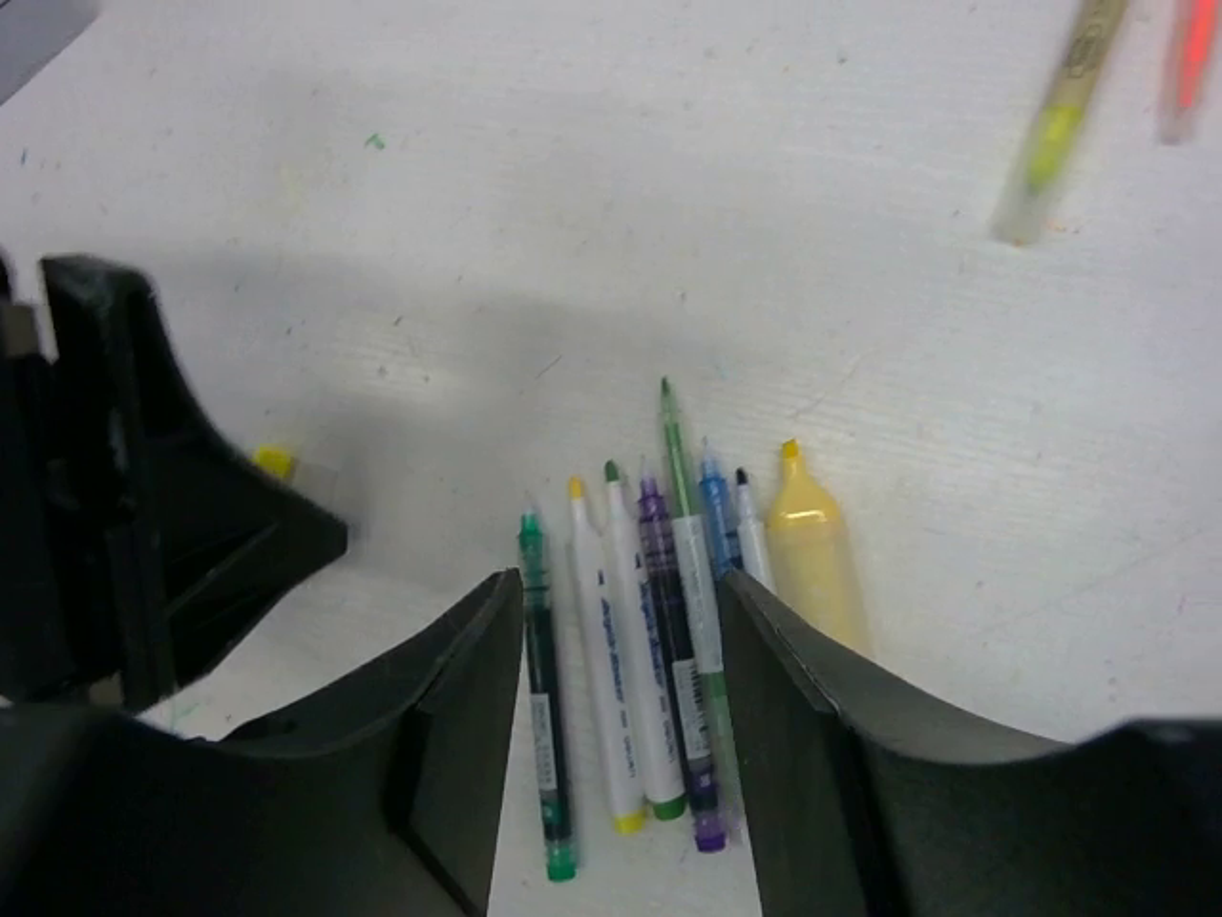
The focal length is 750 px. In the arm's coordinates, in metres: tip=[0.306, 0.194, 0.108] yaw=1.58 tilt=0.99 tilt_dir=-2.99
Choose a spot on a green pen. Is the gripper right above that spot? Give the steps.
Green pen: at (531, 543)
Where the gripper would land: (681, 554)
Offset right in the image ~ -0.049 m
Offset up in the image ~ 0.003 m
Image right, in the arm's axes = (cos(yaw), sin(yaw)) = (cos(1.58), sin(1.58)) = (-0.009, 1.000)
Image up, in the arm's axes = (-sin(yaw), cos(yaw)) = (-1.000, -0.009)
Move = offset right * image right + offset up * image up = -0.049 * (-0.009, 1.000) + 0.003 * (-1.000, -0.009) = (-0.003, -0.049) m
Goal = tip + move = (0.306, 0.194) + (-0.003, -0.049) = (0.303, 0.145) m
Distance to move = sqrt((-0.003)**2 + (-0.049)**2) = 0.049 m
Lined up (within 0.02 m)? 0.049 >= 0.02, so no
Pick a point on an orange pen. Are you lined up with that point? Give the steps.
Orange pen: at (1186, 77)
Where the gripper would land: (681, 554)
Offset right in the image ~ 0.153 m
Offset up in the image ~ 0.143 m
Image right, in the arm's axes = (cos(yaw), sin(yaw)) = (cos(1.58), sin(1.58)) = (-0.009, 1.000)
Image up, in the arm's axes = (-sin(yaw), cos(yaw)) = (-1.000, -0.009)
Move = offset right * image right + offset up * image up = 0.153 * (-0.009, 1.000) + 0.143 * (-1.000, -0.009) = (-0.144, 0.152) m
Goal = tip + move = (0.306, 0.194) + (-0.144, 0.152) = (0.162, 0.346) m
Distance to move = sqrt((-0.144)**2 + 0.152**2) = 0.209 m
Lined up (within 0.02 m)? 0.209 >= 0.02, so no
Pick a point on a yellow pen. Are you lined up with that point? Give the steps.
Yellow pen: at (1054, 132)
Where the gripper would land: (681, 554)
Offset right in the image ~ 0.115 m
Offset up in the image ~ 0.128 m
Image right, in the arm's axes = (cos(yaw), sin(yaw)) = (cos(1.58), sin(1.58)) = (-0.009, 1.000)
Image up, in the arm's axes = (-sin(yaw), cos(yaw)) = (-1.000, -0.009)
Move = offset right * image right + offset up * image up = 0.115 * (-0.009, 1.000) + 0.128 * (-1.000, -0.009) = (-0.129, 0.114) m
Goal = tip + move = (0.306, 0.194) + (-0.129, 0.114) = (0.177, 0.308) m
Distance to move = sqrt((-0.129)**2 + 0.114**2) = 0.172 m
Lined up (within 0.02 m)? 0.172 >= 0.02, so no
